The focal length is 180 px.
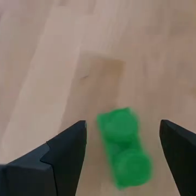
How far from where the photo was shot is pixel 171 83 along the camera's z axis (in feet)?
0.610

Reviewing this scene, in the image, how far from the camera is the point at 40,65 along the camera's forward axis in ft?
0.592

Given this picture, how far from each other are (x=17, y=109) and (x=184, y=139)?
0.145 metres

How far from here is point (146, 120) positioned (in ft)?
0.565

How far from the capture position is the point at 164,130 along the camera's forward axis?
0.095 meters

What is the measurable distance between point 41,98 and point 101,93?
0.189 feet

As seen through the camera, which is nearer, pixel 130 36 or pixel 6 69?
pixel 6 69

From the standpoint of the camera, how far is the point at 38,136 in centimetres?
16.1

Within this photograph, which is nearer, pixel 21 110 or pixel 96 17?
pixel 21 110

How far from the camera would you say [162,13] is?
0.212m

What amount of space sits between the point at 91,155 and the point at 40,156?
100mm

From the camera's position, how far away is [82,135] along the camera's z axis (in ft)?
0.314

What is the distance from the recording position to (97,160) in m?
0.158

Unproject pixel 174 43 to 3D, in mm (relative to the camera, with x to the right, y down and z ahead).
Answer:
(89, -64, 201)

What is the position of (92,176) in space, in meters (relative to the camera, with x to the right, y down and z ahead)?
(-0.004, 0.069, 0.154)

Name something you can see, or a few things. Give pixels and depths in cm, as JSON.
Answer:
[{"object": "small green block", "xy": [123, 147], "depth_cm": 13.5}]

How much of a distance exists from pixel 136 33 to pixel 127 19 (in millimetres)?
21

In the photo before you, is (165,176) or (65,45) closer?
(165,176)
